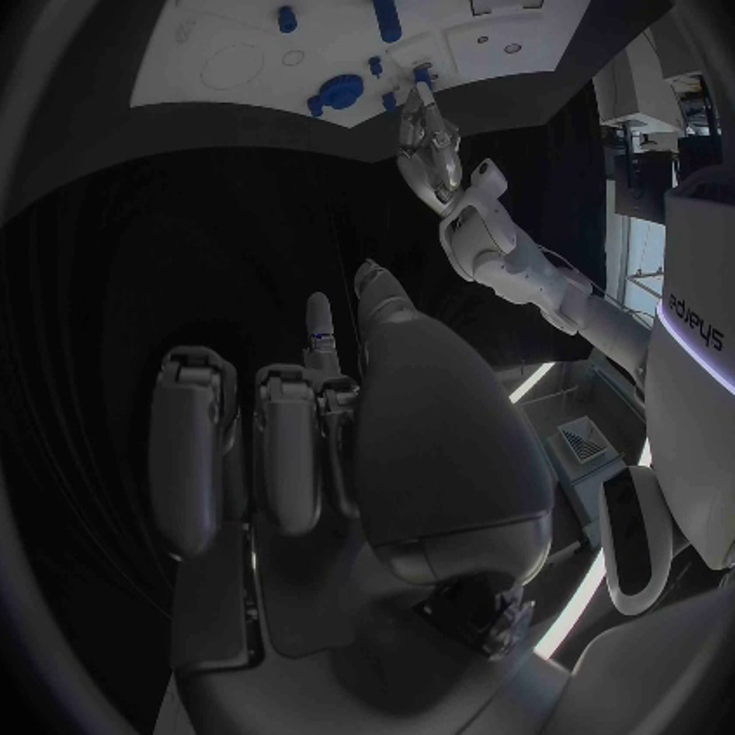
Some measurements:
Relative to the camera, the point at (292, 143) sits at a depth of fourteen inches.
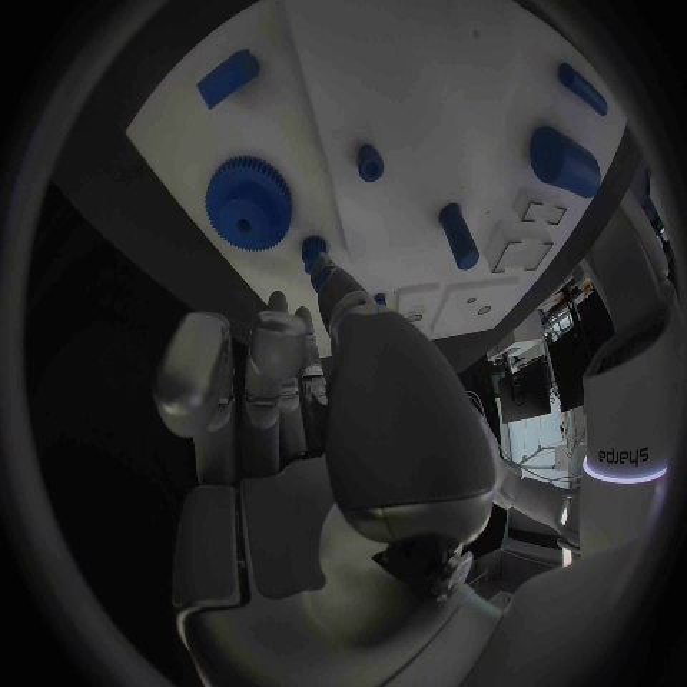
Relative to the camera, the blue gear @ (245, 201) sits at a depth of four inches.
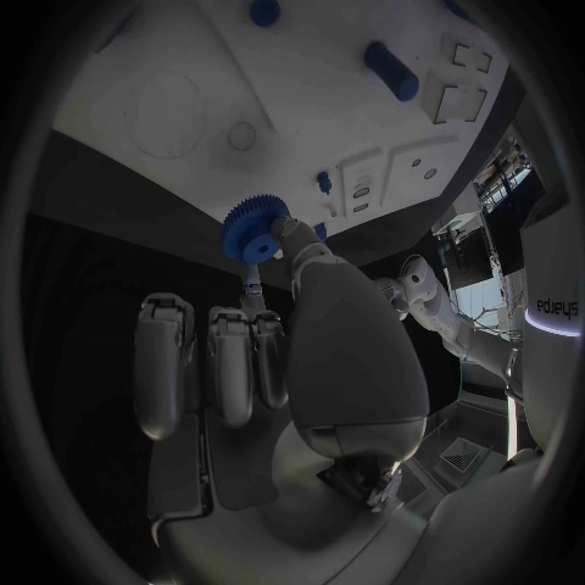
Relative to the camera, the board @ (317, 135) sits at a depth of five inches.
